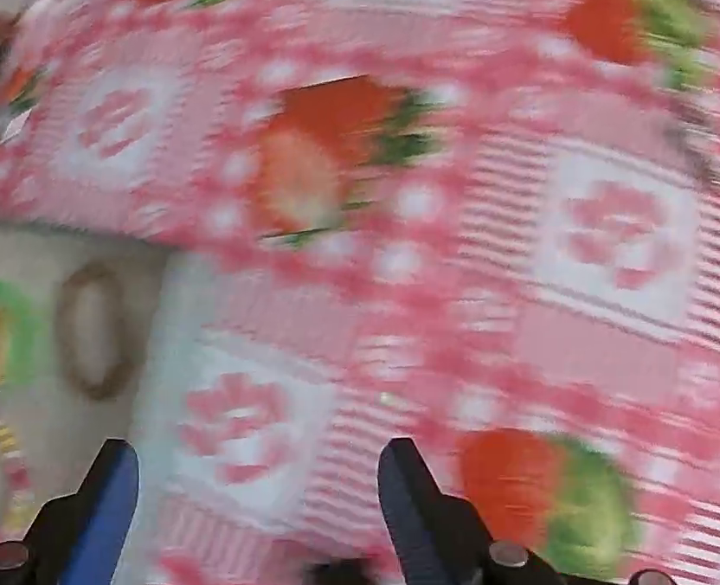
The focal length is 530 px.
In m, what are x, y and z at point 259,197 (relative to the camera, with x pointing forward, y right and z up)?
(0.230, -0.044, 0.042)

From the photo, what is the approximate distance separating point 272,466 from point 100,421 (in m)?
0.084

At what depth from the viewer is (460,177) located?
0.705 ft

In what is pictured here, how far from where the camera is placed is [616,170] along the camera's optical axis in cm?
20.4

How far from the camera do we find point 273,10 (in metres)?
0.254

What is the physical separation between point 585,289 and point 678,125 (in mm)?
94

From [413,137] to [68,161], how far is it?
188 mm

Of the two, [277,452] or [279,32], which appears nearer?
[277,452]

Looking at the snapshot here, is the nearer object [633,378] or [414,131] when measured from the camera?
[633,378]

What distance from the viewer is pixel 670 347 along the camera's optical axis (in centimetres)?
18.5

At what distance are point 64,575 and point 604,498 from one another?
184mm

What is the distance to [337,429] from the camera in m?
0.202

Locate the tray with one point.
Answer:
[149, 351]

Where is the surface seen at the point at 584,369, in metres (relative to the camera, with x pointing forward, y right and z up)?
(0.191, 0.087, -0.028)

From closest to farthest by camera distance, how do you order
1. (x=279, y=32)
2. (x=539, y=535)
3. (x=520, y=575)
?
1. (x=520, y=575)
2. (x=539, y=535)
3. (x=279, y=32)

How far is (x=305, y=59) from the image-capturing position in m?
0.242

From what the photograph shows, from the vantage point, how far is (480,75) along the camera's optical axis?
22.4cm

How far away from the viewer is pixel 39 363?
22.7 centimetres
